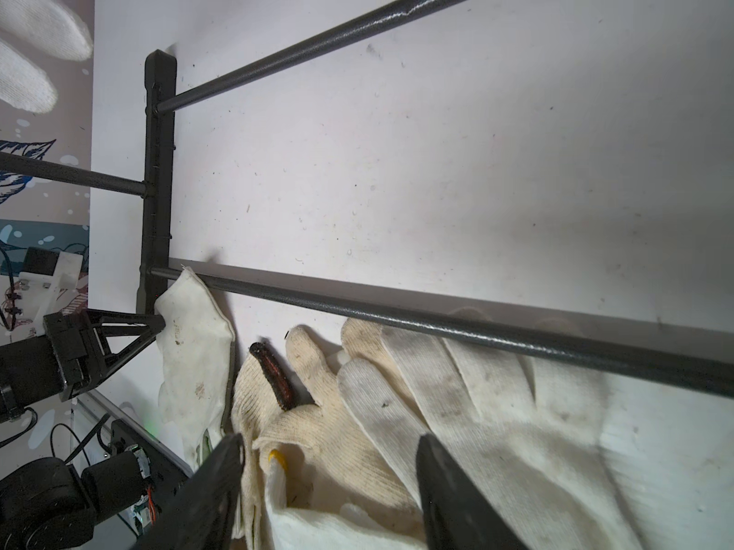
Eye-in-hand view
<question>L/R offset to the stained canvas glove located at (519,426) from the tips? Use a full sentence.</question>
<answer>Laterally, the stained canvas glove located at (519,426) lies away from the gripper tips by 10.5 cm right.</answer>
<question>How deep is the stained canvas glove located at (519,426) relative to the fingertips, in the gripper's pointing direction? Use a full sentence.</question>
<answer>For the fingertips to be even with the stained canvas glove located at (519,426), the arm must advance 5.5 cm.</answer>
